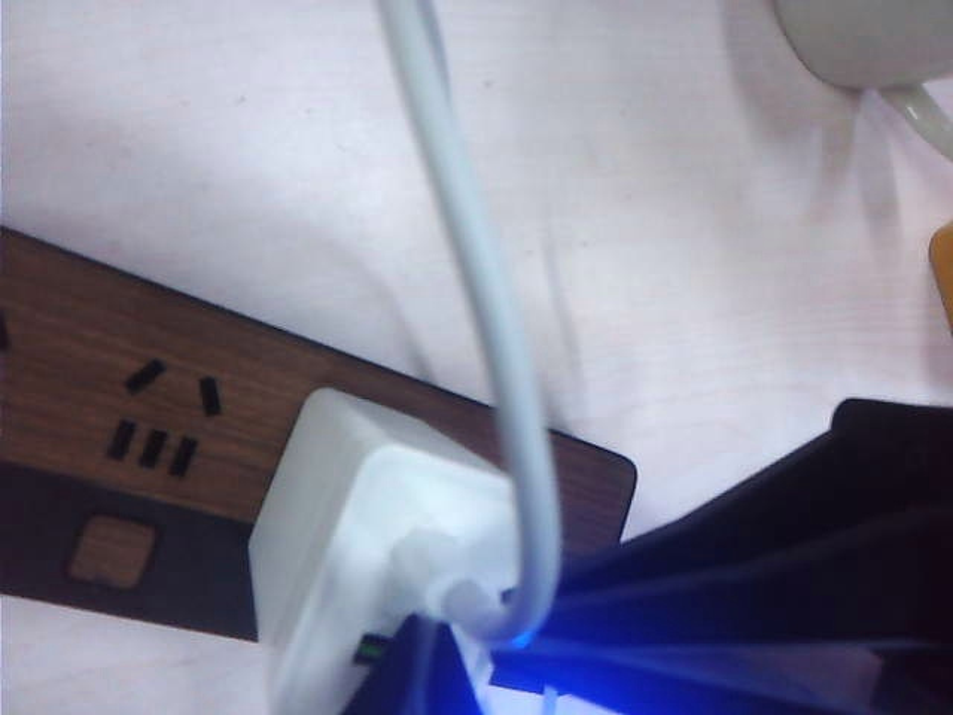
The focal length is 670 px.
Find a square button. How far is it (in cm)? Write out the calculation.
Position in the image: (110, 548)
Opposite edges: (103, 584), (121, 520)
Size in pixels = √((121 - 103)² + (584 - 520)²) = 66 px
True size ≈ 1.4 cm
Distance = focal length · true size / size in pixels = 670 · 1.4 / 66 = 14.2 cm
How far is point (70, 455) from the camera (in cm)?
13.4
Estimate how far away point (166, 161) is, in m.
0.17
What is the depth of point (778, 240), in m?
0.24
